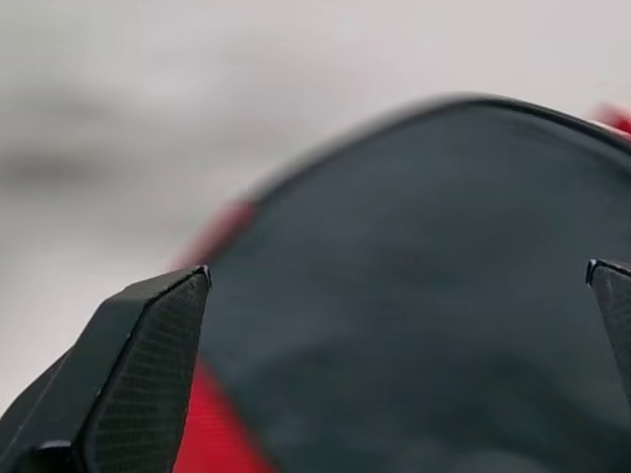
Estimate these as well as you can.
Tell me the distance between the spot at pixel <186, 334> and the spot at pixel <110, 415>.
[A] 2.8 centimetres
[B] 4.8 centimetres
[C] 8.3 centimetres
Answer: A
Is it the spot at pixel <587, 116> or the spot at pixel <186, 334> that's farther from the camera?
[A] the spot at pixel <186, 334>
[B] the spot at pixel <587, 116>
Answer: B
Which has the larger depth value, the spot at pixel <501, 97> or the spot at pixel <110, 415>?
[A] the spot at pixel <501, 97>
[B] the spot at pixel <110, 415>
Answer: A
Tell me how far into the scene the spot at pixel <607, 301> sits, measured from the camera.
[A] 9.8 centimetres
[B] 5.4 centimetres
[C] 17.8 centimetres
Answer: A
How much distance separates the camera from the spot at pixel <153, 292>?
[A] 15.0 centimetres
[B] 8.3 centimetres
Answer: B
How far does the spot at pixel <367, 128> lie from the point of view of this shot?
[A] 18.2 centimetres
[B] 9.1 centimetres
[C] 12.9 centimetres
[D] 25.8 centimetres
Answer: D
